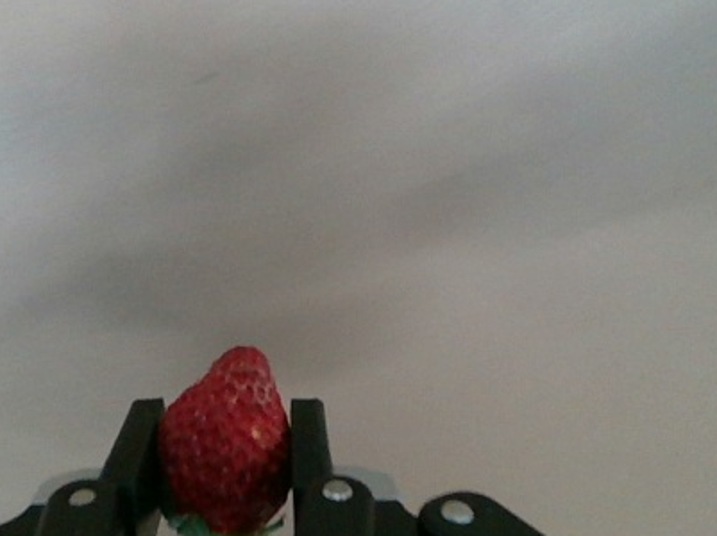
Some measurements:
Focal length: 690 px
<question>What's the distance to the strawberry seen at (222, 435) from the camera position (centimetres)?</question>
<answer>I'd estimate 13.8 centimetres.</answer>
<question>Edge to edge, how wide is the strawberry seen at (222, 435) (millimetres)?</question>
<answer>Approximately 27 millimetres.</answer>
